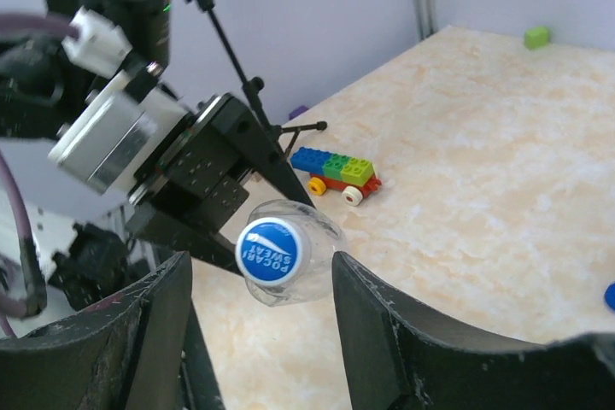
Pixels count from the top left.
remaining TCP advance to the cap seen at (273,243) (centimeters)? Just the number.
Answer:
0.7
